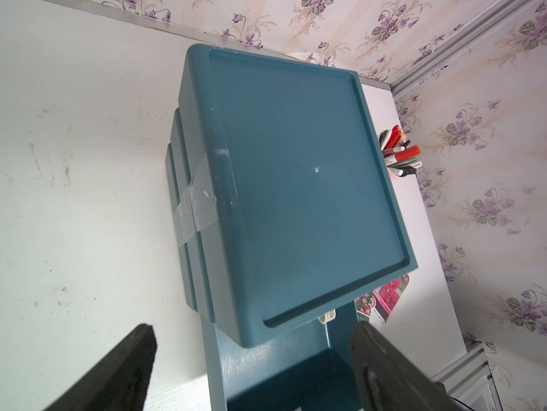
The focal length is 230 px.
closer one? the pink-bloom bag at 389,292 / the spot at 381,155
The spot at 381,155

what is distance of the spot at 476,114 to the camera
Approximately 0.672 m

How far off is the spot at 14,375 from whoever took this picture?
Approximately 0.229 m

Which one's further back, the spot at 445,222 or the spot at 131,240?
The spot at 445,222

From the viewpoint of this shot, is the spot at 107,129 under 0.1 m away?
Nope

